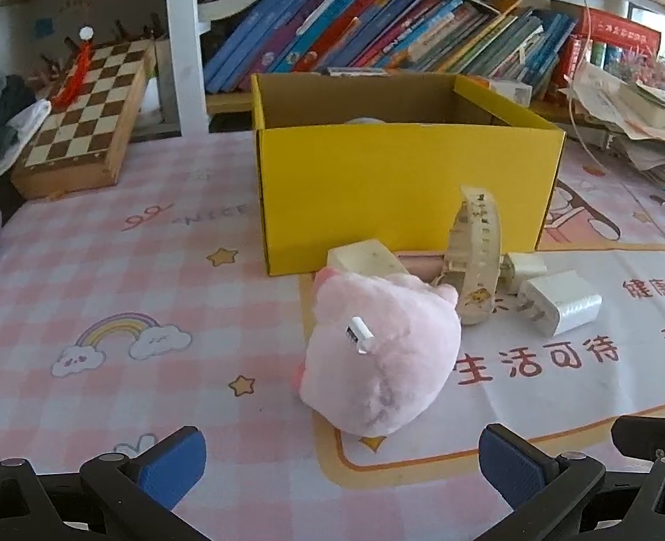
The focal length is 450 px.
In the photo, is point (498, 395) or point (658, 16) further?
point (658, 16)

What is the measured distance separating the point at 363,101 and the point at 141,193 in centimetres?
26.7

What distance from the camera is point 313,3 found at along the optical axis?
62.1 cm

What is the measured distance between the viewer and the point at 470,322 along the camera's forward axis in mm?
296

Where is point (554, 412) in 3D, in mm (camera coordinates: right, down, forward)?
(134, 83, 240)

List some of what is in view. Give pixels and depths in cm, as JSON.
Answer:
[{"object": "pink plush toy", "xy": [378, 350], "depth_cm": 19.1}, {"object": "chessboard case", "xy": [87, 114], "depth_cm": 50.7}, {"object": "yellow cardboard box", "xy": [402, 186], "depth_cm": 31.9}, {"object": "smaller white plug", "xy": [524, 265], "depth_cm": 32.0}, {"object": "white charger", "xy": [562, 302], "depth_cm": 28.3}, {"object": "cream watch", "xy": [476, 254], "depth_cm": 26.3}]

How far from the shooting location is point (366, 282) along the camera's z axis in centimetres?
20.8

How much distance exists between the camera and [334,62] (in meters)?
0.678

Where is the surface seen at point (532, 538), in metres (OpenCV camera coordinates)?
(0.033, 0.043, 0.059)

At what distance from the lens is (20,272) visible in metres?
0.359

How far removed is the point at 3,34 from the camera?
0.612 metres

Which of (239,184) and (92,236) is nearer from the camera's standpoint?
(92,236)

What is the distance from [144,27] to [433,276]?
30.57 inches

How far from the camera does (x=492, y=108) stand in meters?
0.414

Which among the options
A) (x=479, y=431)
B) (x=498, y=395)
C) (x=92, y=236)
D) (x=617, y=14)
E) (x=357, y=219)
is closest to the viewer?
(x=479, y=431)

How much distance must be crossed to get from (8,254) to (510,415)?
1.572 ft

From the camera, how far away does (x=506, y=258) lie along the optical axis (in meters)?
0.334
